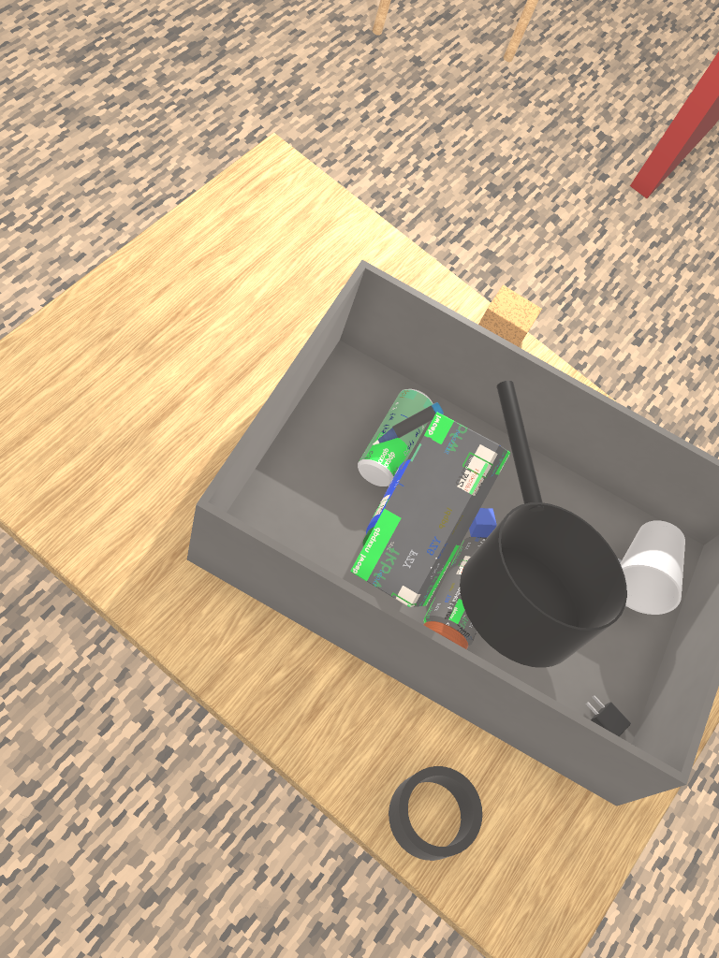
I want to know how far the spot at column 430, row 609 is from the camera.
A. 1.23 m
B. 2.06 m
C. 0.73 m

A. 1.23 m

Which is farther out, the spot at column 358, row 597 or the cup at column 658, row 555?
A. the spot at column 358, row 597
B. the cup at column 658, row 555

B. the cup at column 658, row 555

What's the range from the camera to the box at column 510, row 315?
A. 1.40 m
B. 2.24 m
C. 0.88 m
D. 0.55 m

A. 1.40 m

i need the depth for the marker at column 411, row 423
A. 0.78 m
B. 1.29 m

B. 1.29 m

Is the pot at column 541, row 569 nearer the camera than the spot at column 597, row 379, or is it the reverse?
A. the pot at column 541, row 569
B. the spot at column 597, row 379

A. the pot at column 541, row 569

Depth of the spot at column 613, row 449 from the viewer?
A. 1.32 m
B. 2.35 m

A. 1.32 m

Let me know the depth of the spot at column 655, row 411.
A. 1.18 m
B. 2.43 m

B. 2.43 m

